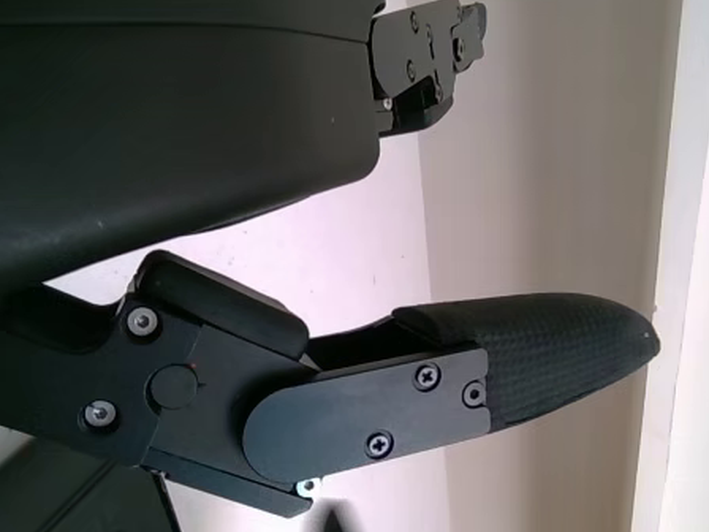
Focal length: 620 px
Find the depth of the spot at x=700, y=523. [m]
0.451 metres, roughly.
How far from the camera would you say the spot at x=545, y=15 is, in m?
About 0.363 metres.
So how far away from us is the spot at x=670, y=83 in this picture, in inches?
The spot at x=670, y=83 sits about 13.1 inches away.
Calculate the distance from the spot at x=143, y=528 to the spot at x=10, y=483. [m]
That's roughly 0.032 metres.
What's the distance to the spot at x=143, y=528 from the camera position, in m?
Close to 0.143 metres.
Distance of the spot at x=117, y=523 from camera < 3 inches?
nope
